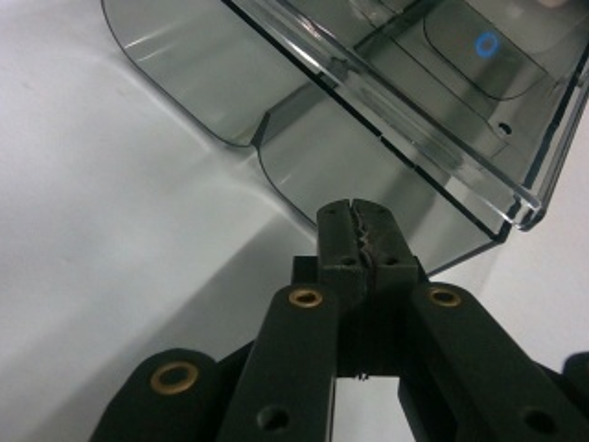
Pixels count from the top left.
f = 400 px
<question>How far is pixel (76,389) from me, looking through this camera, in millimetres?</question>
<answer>88</answer>
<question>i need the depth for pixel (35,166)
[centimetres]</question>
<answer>10.6</answer>
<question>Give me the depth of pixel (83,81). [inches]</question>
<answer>4.8</answer>
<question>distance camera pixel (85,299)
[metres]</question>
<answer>0.096</answer>
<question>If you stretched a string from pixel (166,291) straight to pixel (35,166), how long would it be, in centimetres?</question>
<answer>4.7</answer>
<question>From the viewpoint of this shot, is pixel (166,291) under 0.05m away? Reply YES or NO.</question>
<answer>NO</answer>
